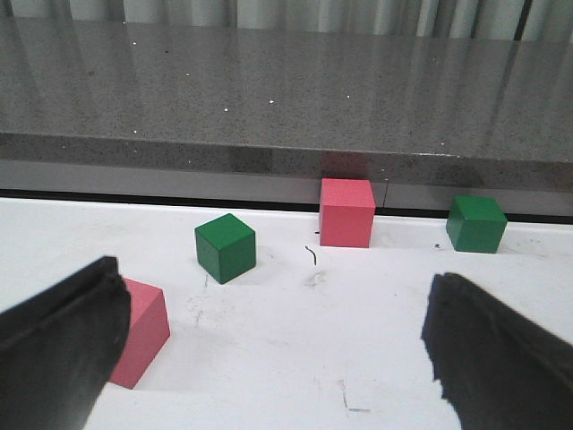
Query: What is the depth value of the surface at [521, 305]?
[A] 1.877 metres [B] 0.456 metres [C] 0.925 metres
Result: B
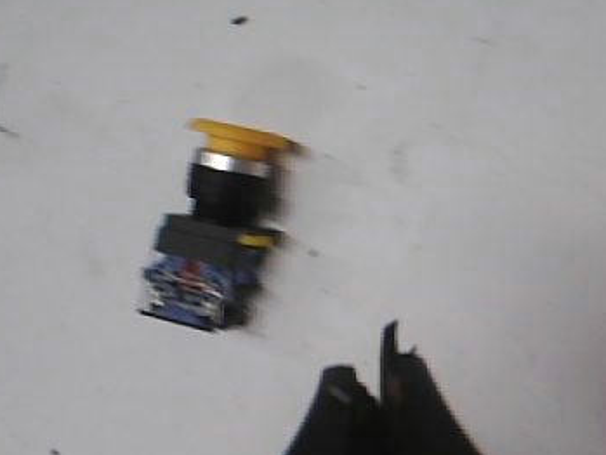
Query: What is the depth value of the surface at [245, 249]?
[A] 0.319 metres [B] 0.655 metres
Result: A
